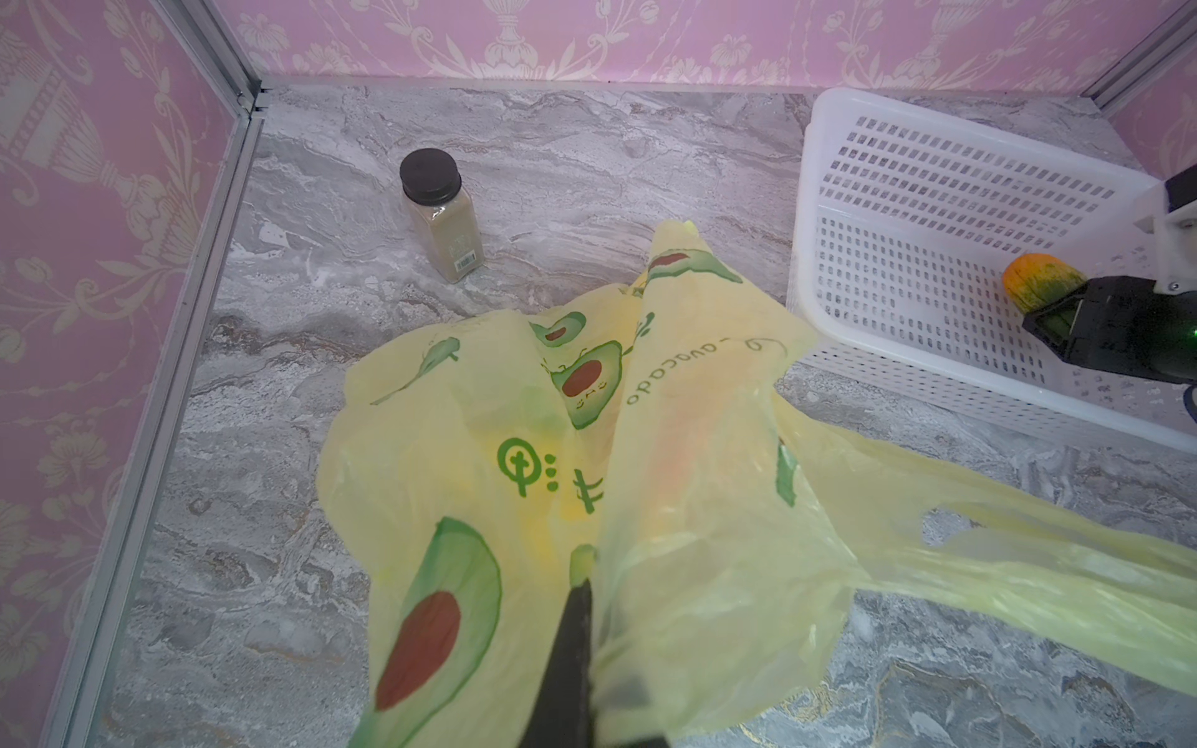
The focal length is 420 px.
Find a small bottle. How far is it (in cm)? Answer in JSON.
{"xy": [438, 201], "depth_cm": 32.0}
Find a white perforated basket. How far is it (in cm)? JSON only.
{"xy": [929, 196], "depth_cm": 43.9}
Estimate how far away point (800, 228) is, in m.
0.339
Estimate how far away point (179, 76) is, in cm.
43.6
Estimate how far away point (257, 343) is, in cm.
36.4
